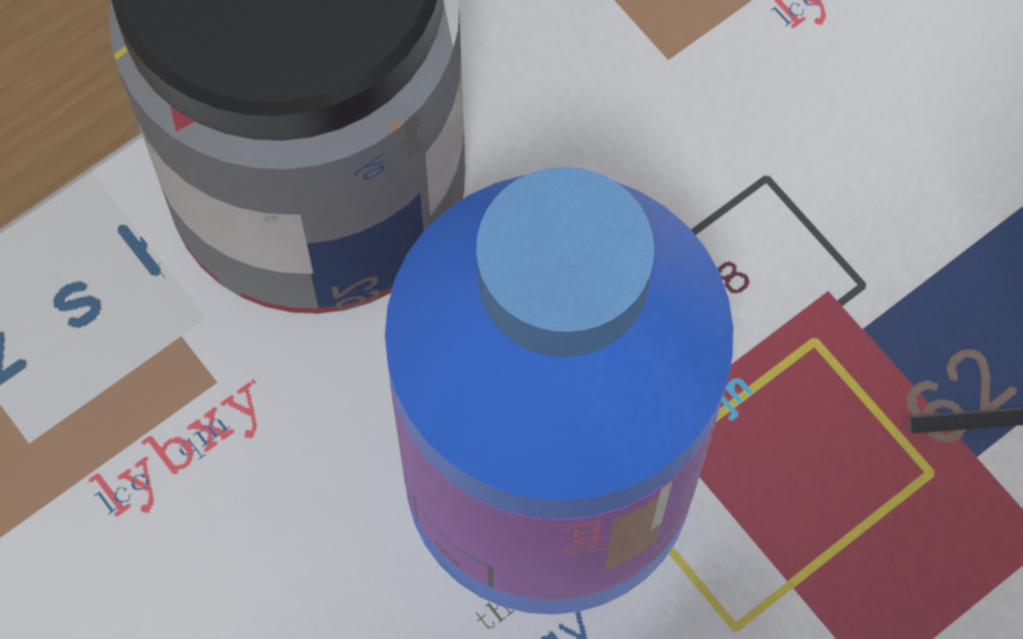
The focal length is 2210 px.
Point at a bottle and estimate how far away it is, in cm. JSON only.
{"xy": [555, 386], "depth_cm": 38.6}
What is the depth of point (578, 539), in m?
0.427
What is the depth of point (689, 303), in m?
0.400
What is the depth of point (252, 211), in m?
0.452
